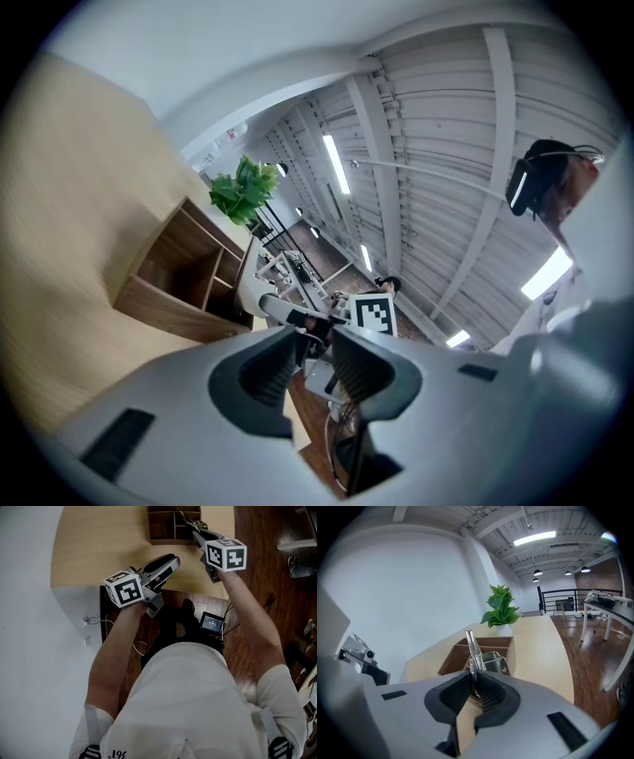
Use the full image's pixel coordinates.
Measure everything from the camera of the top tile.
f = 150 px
Need depth of the box at (183, 272) from the camera. A rough figure will do.
Somewhere near 24 cm.
Given the spot at pixel (276, 201) and the spot at pixel (412, 240), return the one farther from the camera.
the spot at pixel (276, 201)
Check which of the spot at pixel (424, 260) and the spot at pixel (409, 128) is farther from the camera.
The spot at pixel (424, 260) is farther.
What's the camera depth reading for the spot at pixel (425, 136)? A rough figure will do.
The spot at pixel (425, 136) sits about 136 cm away.
How far back from the lens is the spot at pixel (321, 316)? A rough figure will do.
Depth: 20 cm.
Calculate the distance from the box at (183, 272) to the spot at pixel (276, 201). A rough figure will do.
That's roughly 429 cm.
What's the depth of the spot at pixel (347, 374) in this frame? A rough figure will do.
9 cm, roughly.
